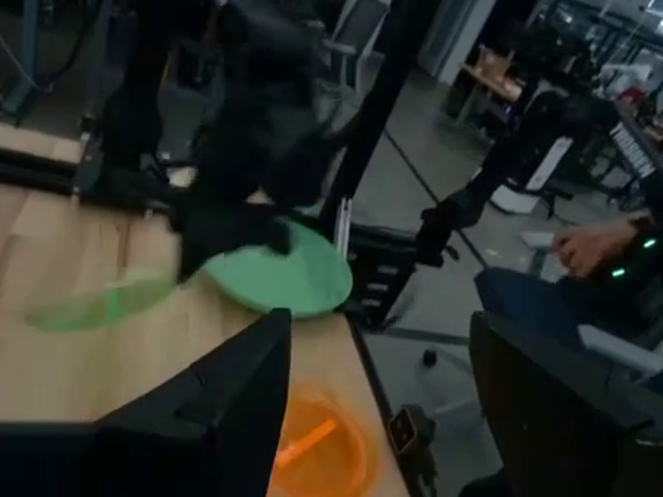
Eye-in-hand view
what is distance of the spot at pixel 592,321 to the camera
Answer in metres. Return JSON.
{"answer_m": 1.739}

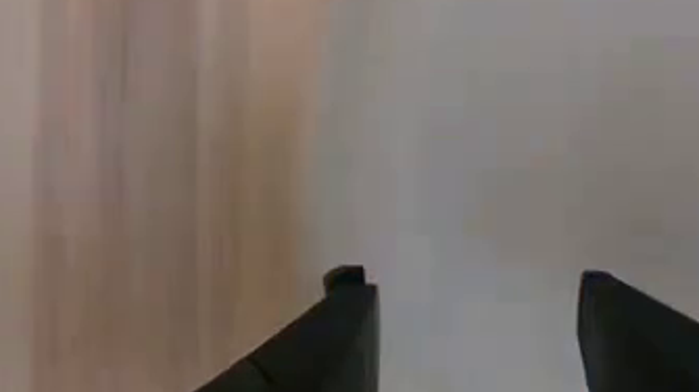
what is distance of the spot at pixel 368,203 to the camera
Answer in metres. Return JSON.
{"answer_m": 0.131}

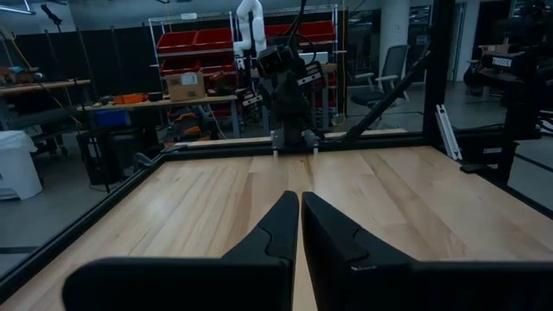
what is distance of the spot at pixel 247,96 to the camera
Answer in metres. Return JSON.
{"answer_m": 0.603}

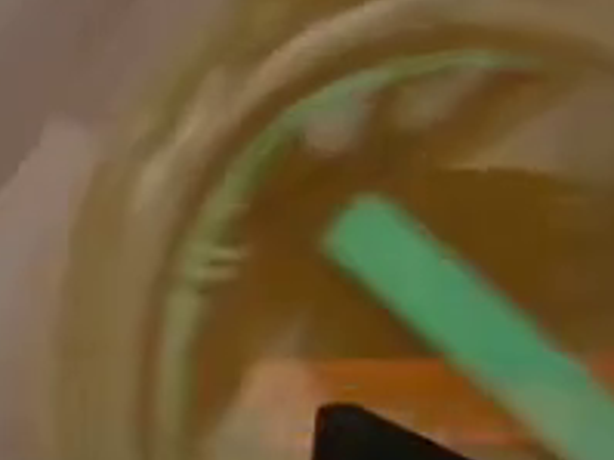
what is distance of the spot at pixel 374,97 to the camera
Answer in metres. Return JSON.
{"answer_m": 0.162}

